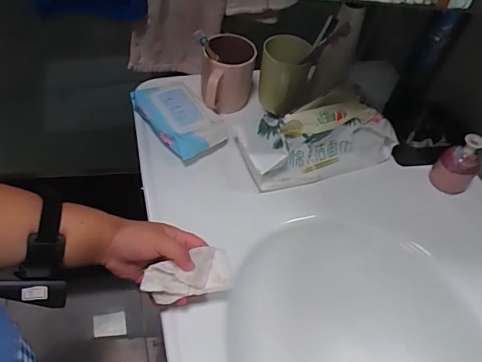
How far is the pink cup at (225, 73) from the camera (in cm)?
68.8
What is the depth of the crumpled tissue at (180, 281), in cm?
46.8
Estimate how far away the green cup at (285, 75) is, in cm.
68.4
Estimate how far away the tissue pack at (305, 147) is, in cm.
63.4
